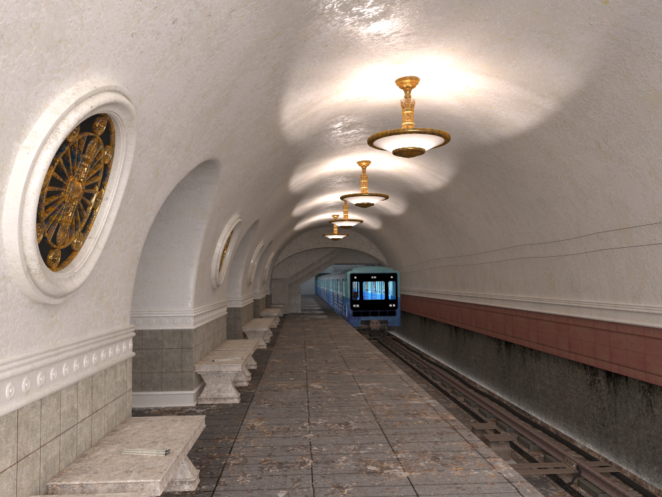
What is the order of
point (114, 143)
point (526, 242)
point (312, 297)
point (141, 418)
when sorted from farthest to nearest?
point (312, 297), point (526, 242), point (141, 418), point (114, 143)

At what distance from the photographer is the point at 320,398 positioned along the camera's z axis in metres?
7.64

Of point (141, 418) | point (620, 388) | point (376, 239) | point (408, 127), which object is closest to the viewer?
point (141, 418)

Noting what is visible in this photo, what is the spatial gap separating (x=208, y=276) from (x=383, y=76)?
3784 millimetres

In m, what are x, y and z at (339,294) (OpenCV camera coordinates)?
(0.39, 2.24, 27.75)

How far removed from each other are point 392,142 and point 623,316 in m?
3.80

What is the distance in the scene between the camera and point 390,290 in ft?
75.8

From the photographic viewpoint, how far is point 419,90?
739 cm

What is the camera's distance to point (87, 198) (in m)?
3.60

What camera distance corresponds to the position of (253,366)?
33.9 ft

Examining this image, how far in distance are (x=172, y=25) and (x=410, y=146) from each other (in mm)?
3967

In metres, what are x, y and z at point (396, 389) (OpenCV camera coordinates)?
(0.94, 2.02, 8.25)

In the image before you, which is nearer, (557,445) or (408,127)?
(408,127)

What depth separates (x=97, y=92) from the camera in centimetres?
286

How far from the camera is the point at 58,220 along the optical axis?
3014 millimetres

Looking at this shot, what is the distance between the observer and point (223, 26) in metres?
3.80

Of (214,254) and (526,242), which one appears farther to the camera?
(526,242)

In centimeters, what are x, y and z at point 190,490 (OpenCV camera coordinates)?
(-106, 182, 433)

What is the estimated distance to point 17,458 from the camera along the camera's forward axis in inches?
110

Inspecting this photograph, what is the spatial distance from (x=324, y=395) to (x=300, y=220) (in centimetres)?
1220

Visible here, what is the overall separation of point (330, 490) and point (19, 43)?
3.56 m

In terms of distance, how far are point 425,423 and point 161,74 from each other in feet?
14.9

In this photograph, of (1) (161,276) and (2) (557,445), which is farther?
(2) (557,445)
